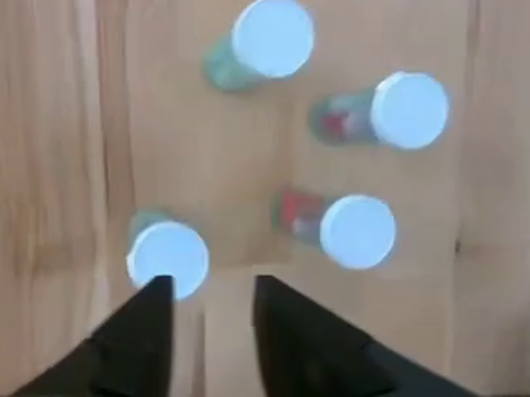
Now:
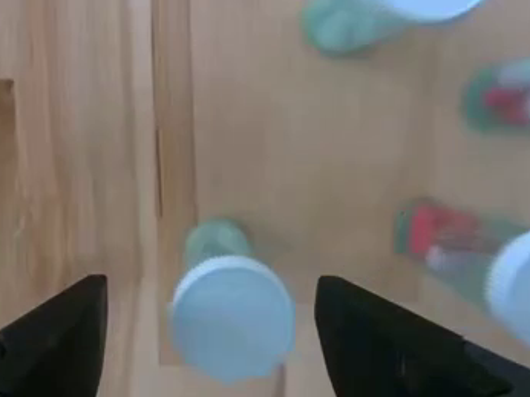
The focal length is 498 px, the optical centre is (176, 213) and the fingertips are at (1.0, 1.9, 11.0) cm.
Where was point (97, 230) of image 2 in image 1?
[61, 221]
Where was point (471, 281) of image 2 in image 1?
[314, 235]
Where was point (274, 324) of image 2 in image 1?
[194, 263]
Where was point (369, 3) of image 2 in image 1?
[243, 64]
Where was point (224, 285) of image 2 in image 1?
[162, 239]
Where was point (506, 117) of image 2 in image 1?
[334, 131]
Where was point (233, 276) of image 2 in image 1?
[168, 232]
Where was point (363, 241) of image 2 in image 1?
[251, 218]
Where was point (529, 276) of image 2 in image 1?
[339, 225]
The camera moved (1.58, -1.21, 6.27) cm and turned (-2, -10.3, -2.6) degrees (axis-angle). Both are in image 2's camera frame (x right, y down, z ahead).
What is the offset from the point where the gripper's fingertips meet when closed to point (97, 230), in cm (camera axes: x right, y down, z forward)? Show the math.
In image 1: (61, 221)
Lens distortion: small
With the camera's turn undone = (61, 221) rotated by (2, 10.3, 2.6) degrees = (153, 200)
Shift in x = 153 - 97 = 56 px
Pixels from centre = 153 - 176 = -23 px
Depth = (focal length · move right - pixels from centre · move ahead) / shift = (498 · 1.58 - (-23) · 6.27) / 56 = (786.84 - (-144.21)) / 56 = 931.05 / 56 = 16.6 cm
Right of the camera = (x - centre x) · depth / focal length = (97 - 176) · 16.6 / 498 = -2.6 cm
Down from the camera = (y - centre y) · depth / focal length = (230 - 213) · 16.6 / 498 = 0.6 cm
Offset = (right, down, depth) - fingertips = (-2.6, 0.6, 16.6) - (1.0, 1.9, 11.0) = (-3.6, -1.3, 5.6) cm
Is that point where the fingertips would close? no
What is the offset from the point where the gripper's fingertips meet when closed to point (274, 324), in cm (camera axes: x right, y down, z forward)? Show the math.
In image 1: (194, 263)
Lens distortion: small
With the camera's turn undone = (194, 263) rotated by (2, 10.3, 2.6) degrees = (283, 249)
Shift in y = 249 - 324 = -75 px
Pixels from centre = 249 - 213 = 36 px
Depth = (focal length · move down - pixels from centre · move ahead) / shift = (498 · (-1.21) - 36 · 6.27) / (-75) = (-602.58 - 225.72) / (-75) = -828.3 / (-75) = 11.0 cm
Right of the camera = (x - centre x) · depth / focal length = (274 - 176) · 11.0 / 498 = 2.2 cm
Down from the camera = (y - centre y) · depth / focal length = (324 - 213) · 11.0 / 498 = 2.5 cm
Offset = (right, down, depth) - fingertips = (2.2, 2.5, 11.0) - (1.0, 1.9, 11.0) = (1.2, 0.6, 0.0) cm
Is that point where the fingertips would close? yes
